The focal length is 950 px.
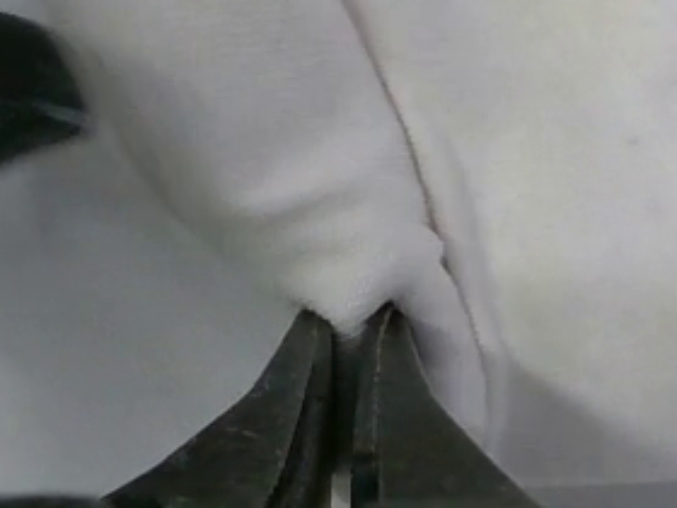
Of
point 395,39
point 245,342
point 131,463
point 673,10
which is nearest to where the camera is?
point 673,10

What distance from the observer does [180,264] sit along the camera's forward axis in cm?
18.7

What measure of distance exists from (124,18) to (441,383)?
0.235ft

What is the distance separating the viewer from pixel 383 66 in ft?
0.509

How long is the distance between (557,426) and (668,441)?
0.017 m

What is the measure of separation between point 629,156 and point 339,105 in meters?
0.044

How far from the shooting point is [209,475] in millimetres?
84

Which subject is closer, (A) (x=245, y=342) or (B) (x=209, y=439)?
(B) (x=209, y=439)

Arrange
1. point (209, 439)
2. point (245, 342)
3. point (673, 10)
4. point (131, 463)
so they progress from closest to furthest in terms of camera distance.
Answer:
1. point (209, 439)
2. point (673, 10)
3. point (245, 342)
4. point (131, 463)

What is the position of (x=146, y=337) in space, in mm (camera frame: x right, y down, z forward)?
(-38, 17, 194)

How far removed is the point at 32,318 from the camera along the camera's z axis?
21.2 cm

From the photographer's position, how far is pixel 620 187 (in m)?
0.138

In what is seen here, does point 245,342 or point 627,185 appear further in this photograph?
point 245,342

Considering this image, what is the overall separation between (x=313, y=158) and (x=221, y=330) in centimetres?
5.4

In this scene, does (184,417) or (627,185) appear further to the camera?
(184,417)

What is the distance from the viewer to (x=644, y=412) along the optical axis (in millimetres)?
141

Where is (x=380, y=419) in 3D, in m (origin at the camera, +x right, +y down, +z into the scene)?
(0.004, 0.017, 0.098)

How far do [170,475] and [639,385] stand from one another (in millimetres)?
81

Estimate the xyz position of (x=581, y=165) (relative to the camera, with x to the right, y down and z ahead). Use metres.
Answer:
(0.036, -0.013, 0.141)

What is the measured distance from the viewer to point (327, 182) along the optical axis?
14.1cm

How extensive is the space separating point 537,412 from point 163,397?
0.262 ft

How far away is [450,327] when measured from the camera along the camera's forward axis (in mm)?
147

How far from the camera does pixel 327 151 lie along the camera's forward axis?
0.467ft
